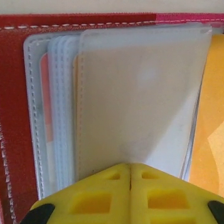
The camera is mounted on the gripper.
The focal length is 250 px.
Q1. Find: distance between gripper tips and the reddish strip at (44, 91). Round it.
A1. About 2 in from the reddish strip at (44, 91).

